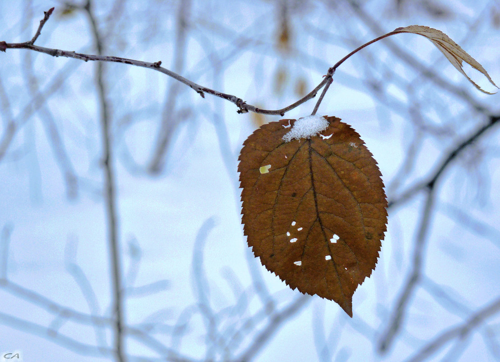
Find the depth of the leaf stem seen at x=362, y=47. Report lengths in mm. Format: JSON

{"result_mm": 182}

Find the depth of the brown leaf seen at x=313, y=207. Report lengths in mm. Format: JSON

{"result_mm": 186}

Find the depth of the pale yellow leaf seen at x=449, y=51. Report lengths in mm. Format: JSON

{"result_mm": 185}

Which has the bigger maximum extent, the brown leaf seen at x=313, y=207 or the leaf stem seen at x=362, y=47? Format: JSON

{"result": "brown leaf"}

open gripper how much for the brown leaf seen at x=313, y=207? Report lengths in mm. Format: JSON

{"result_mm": 53}

